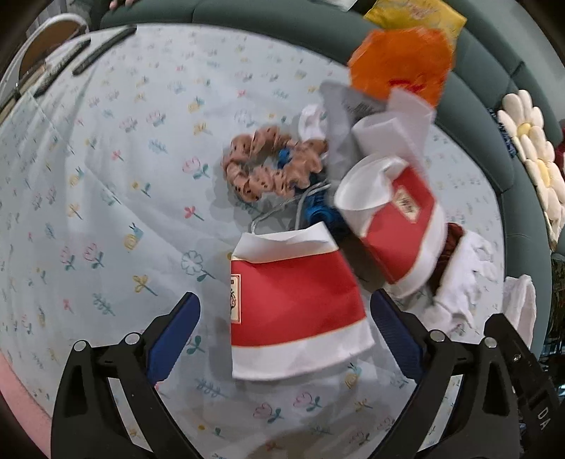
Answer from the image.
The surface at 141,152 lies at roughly 15 cm from the camera.
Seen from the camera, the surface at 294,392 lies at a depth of 12 cm.
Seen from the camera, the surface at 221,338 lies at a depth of 13 cm.
